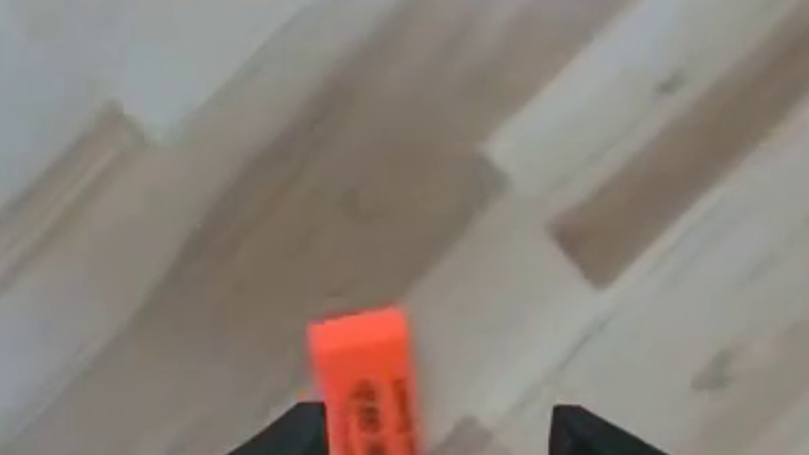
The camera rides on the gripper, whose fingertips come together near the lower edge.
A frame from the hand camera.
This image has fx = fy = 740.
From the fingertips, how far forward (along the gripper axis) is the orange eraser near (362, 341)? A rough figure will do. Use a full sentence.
The fingertips would come level with the orange eraser near (362, 341) after a forward move of 2 inches.
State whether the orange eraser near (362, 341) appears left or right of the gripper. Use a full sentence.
To line up with the orange eraser near (362, 341), the gripper must shift left.
